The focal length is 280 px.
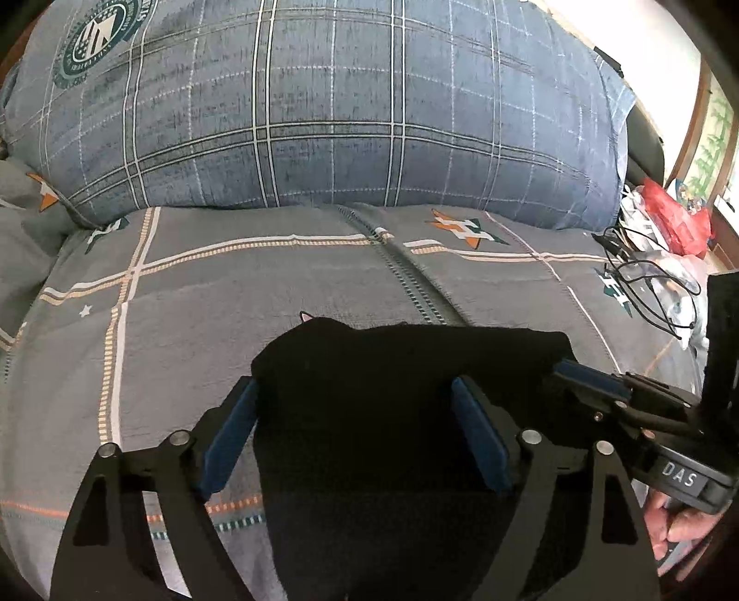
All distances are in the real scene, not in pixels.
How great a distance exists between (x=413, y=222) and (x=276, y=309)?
0.610 feet

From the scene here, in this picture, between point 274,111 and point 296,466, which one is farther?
point 274,111

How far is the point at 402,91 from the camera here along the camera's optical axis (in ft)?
0.87

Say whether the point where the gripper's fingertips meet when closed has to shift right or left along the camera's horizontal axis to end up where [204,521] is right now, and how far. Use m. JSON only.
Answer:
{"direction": "left", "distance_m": 0.035}

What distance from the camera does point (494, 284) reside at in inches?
9.45

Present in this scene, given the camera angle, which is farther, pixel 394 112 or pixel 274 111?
pixel 394 112

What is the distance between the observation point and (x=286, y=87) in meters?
0.23

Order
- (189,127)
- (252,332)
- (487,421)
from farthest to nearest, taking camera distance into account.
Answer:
(189,127), (252,332), (487,421)

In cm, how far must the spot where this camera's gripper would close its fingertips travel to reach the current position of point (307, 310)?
7.2

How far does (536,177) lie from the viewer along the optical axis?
36.4 centimetres

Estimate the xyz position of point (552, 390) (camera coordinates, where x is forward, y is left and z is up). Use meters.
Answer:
(0.116, -0.101, -0.047)

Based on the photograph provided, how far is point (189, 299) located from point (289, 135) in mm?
201

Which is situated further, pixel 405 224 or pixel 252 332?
pixel 405 224

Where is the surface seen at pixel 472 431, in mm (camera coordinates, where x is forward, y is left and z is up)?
(84, -40, -45)

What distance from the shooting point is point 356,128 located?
277 mm

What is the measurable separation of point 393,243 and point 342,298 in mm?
77

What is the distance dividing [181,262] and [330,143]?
200 mm

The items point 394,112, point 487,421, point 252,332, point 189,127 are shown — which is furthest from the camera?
point 394,112

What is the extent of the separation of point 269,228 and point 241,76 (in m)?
0.18

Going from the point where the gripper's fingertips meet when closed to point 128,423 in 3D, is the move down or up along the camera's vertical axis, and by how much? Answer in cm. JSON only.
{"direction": "down", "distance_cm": 3.7}

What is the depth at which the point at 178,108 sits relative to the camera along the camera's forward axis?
0.20 metres

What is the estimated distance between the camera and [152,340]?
0.15 m

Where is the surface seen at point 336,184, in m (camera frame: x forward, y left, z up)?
(0.318, 0.025, 0.137)

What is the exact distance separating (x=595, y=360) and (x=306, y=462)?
26.7 cm

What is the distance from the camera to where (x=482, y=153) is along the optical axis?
328mm

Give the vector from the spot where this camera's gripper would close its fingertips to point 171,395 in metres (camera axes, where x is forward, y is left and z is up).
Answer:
(0.001, 0.108, -0.020)

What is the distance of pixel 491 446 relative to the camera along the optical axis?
7.1 cm
